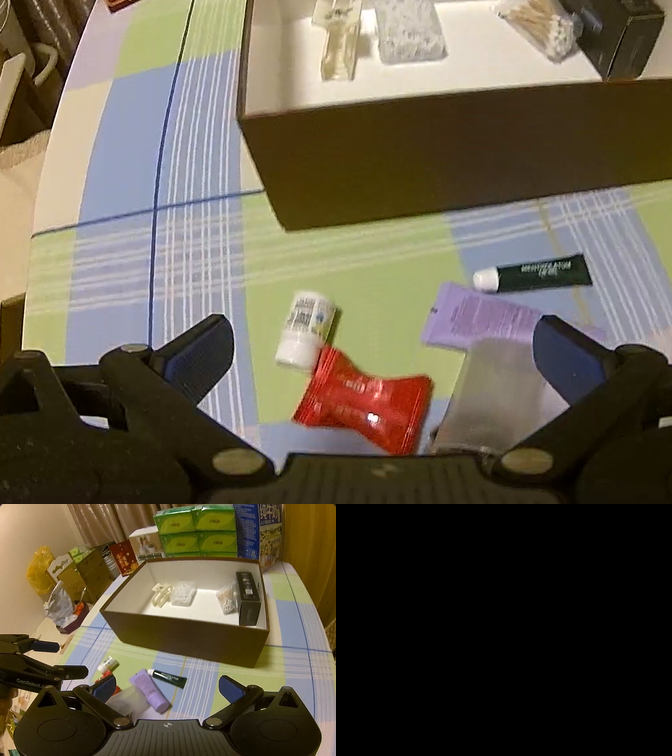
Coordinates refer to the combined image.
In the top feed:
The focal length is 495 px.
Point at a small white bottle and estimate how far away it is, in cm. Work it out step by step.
Pixel: (306, 325)
Edge pixels: (285, 323), (329, 339)
Size in pixels = √((329 - 285)² + (339 - 323)²) = 47 px
Actual size ≈ 2.8 cm
Distance = focal length × actual size / size in pixels = 495 × 2.8 / 47 = 29.5 cm
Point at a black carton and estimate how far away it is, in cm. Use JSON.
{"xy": [608, 4], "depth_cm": 36.9}
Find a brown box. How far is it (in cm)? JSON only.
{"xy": [459, 150], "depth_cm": 29.0}
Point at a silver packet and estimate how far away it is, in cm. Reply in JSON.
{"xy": [493, 399], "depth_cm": 24.0}
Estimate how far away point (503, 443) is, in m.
0.219
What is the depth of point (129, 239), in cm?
34.7
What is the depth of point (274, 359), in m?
0.295
